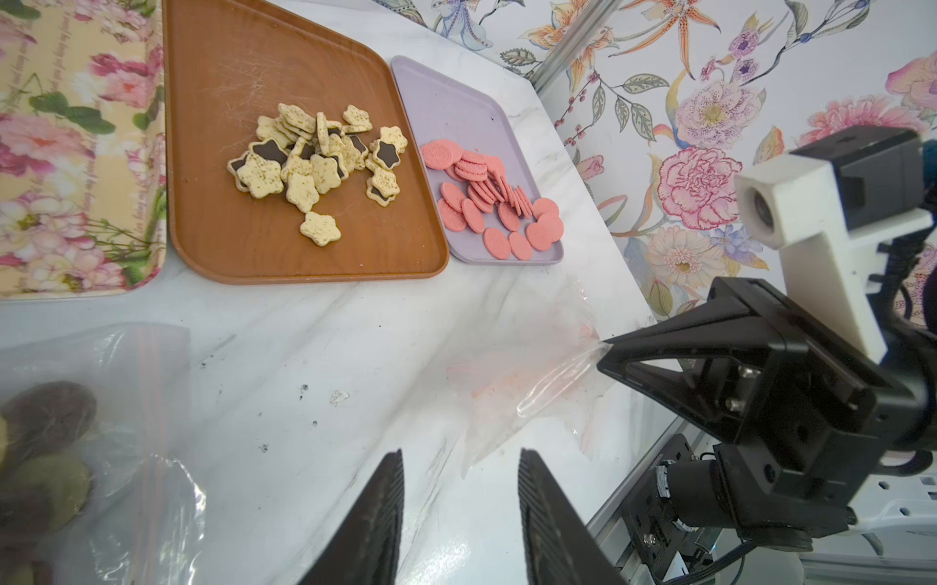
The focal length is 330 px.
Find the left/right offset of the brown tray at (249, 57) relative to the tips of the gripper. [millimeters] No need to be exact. 205 millimeters left
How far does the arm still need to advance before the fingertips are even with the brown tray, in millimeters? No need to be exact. approx. 309 millimeters
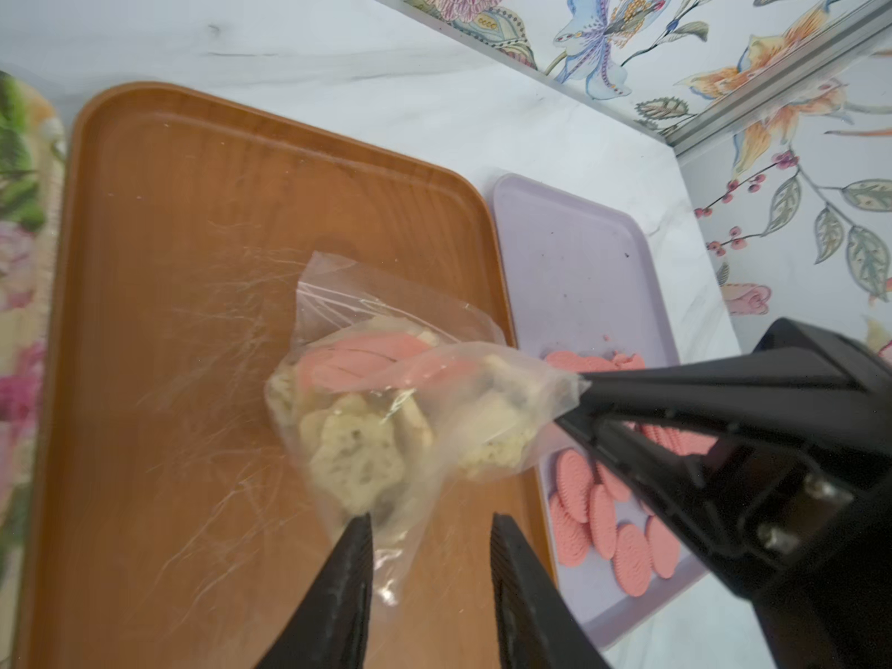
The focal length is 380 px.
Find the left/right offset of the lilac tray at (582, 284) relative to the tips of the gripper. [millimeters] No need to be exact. 129 millimeters right
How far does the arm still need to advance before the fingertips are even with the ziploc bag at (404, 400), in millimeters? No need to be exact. approx. 34 millimeters
